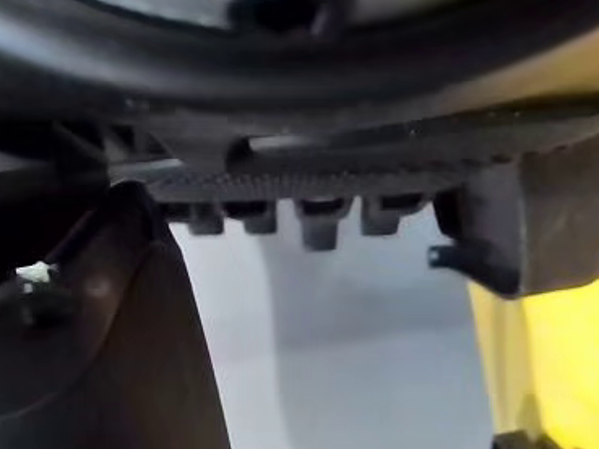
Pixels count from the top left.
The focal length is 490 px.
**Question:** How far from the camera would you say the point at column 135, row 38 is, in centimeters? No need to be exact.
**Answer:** 6 centimeters

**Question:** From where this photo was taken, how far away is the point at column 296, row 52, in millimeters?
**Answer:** 58 millimeters

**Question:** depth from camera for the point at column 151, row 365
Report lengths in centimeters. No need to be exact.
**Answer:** 6 centimeters

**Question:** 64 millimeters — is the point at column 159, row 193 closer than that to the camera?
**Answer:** no

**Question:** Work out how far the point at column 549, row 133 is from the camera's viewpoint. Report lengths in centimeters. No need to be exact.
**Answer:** 7 centimeters

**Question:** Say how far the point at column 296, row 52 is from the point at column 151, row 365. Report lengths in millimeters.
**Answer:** 43 millimeters

